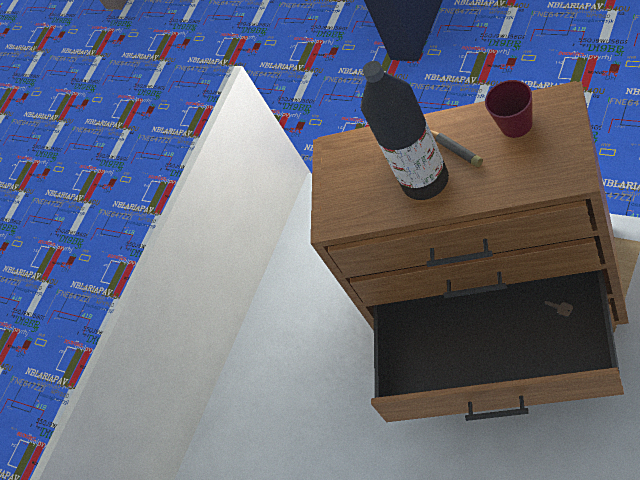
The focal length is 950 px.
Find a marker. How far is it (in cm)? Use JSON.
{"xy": [457, 149], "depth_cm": 169.6}
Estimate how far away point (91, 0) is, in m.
4.437
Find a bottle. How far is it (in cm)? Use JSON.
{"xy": [403, 133], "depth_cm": 153.2}
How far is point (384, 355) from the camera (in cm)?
193.5
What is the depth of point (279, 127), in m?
2.341
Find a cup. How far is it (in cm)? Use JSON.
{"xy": [509, 104], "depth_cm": 169.6}
